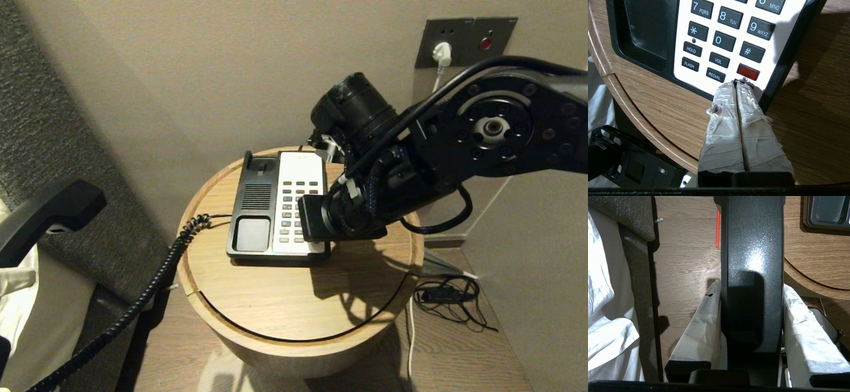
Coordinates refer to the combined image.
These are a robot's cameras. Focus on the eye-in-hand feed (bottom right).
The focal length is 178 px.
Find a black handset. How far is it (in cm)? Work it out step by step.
Position in the image: (751, 250)
Endpoints: (721, 291), (782, 291)
Size in pixels = 782 - 721 = 61 px
Real size: about 3.9 cm
Distance = focal length * real size / size in pixels = 178 * 3.9 / 61 = 11.4 cm
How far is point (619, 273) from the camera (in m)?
0.447
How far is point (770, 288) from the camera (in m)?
0.110
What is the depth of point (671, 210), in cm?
85.4
